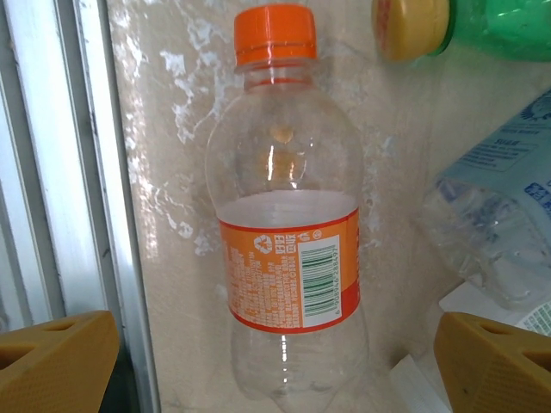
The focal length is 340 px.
How far does the camera sit from the metal rail at column 69, row 215 in centimeters? Number only.
16.6

What is the depth separation between the yellow cap at column 417, row 27 and the spot at column 17, row 80, the farther of the two in centimeters? Number only.
3.5

From where the camera is, is the spot at column 426, row 77 the more distant one compared to the spot at column 550, row 234?
yep

Now find how far the metal rail at column 69, row 215 is from the spot at column 93, row 271. Use centimeters. Number only.
3.1

